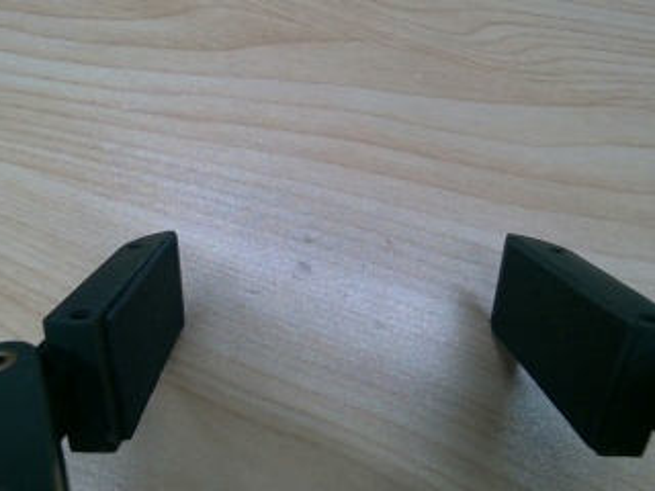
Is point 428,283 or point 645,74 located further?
point 645,74

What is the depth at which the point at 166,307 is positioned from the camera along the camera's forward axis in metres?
0.082

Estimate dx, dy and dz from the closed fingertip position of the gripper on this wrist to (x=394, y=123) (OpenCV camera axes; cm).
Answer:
(1.7, -4.5, 2.1)

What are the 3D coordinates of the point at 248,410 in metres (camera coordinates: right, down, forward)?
(-0.017, 0.035, 0.094)

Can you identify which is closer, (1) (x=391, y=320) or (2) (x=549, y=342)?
(2) (x=549, y=342)

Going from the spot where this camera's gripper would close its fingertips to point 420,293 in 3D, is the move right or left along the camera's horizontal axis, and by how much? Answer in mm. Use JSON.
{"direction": "right", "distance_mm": 20}

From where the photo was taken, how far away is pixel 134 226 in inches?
4.46

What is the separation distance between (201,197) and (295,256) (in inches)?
1.22

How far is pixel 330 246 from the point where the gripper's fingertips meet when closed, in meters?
0.009

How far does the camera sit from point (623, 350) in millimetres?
64

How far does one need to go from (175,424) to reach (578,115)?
14.2 cm

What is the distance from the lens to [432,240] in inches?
4.60

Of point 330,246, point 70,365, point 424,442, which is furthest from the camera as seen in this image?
point 330,246

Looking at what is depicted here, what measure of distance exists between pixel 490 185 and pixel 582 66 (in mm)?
62

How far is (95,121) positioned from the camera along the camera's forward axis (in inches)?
5.05

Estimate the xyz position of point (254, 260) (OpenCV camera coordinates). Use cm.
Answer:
(-1.8, 0.4, 11.1)

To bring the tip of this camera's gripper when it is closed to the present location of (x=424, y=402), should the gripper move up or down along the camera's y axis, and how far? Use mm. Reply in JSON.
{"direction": "down", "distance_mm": 26}

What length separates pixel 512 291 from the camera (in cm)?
8.7

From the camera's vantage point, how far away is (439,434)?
9.5 centimetres

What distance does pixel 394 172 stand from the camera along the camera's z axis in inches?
4.96

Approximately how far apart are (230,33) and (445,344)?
12.1cm

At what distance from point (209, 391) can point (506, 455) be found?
0.064 meters

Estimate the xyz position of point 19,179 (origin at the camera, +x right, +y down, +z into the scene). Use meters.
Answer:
(-0.085, -0.018, 0.118)

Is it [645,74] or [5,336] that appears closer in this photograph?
[5,336]

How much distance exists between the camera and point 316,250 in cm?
11.3

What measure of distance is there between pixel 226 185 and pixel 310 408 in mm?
62

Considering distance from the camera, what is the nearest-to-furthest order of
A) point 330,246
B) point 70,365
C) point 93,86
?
point 70,365 → point 330,246 → point 93,86
